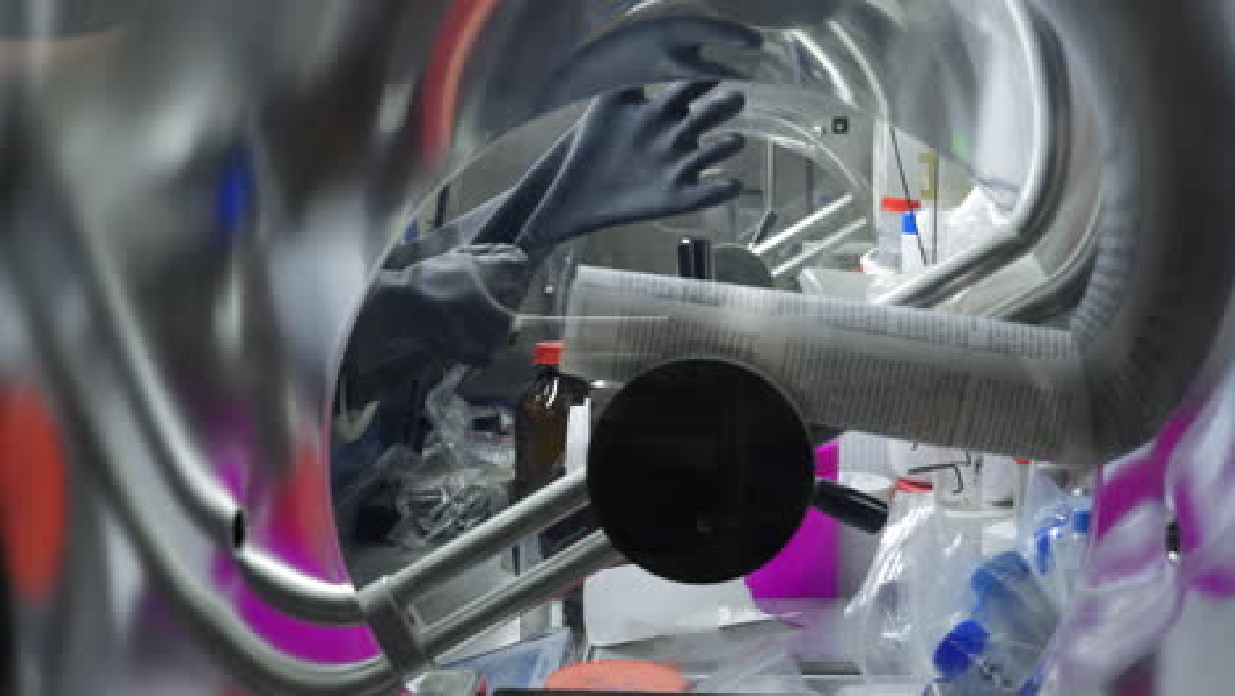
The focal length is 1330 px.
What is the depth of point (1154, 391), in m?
0.956
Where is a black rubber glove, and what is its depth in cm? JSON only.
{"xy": [637, 164], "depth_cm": 114.0}
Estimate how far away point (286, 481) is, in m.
0.926
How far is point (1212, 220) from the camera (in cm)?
92.3
